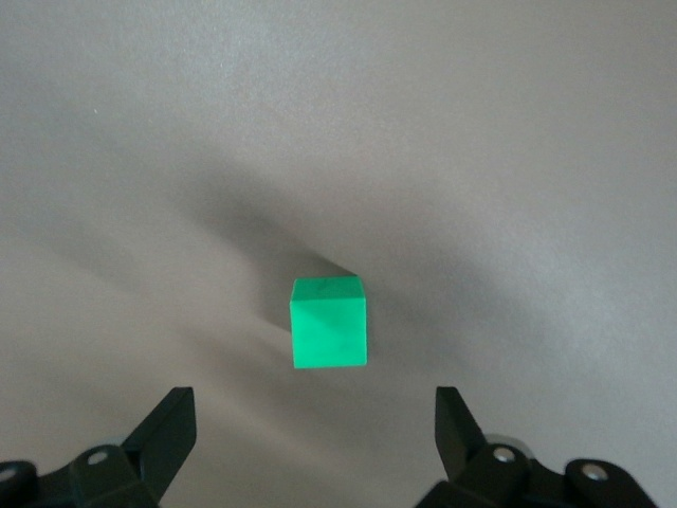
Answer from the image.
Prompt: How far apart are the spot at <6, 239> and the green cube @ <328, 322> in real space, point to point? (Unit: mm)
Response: They're about 169 millimetres apart.

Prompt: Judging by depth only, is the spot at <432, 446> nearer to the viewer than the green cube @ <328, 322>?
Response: No.

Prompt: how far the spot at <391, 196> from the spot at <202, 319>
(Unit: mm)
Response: Approximately 118 millimetres.

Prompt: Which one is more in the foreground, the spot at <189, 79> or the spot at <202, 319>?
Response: I'd say the spot at <189, 79>.

